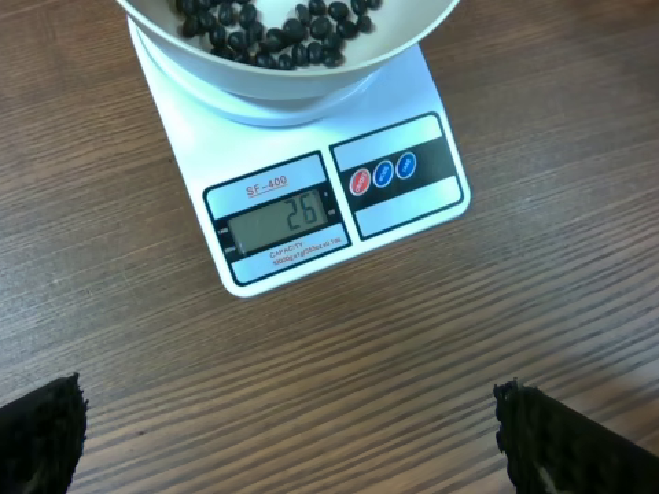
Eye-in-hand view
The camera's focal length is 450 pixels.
### left or right for the white bowl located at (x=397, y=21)
a) right b) left
a

### What's the camera depth reading for the white scale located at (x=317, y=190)?
a) 15.1 inches b) 6.1 inches c) 23.7 inches d) 9.6 inches
d

### tcp to the white bowl along the approach axis, how far
a) 6.9 inches b) 2.1 inches c) 4.7 inches d) 3.2 inches
a

### If I wanted my jaws lined up with the white scale, how far would I slide sideways?
right: 0.4 inches

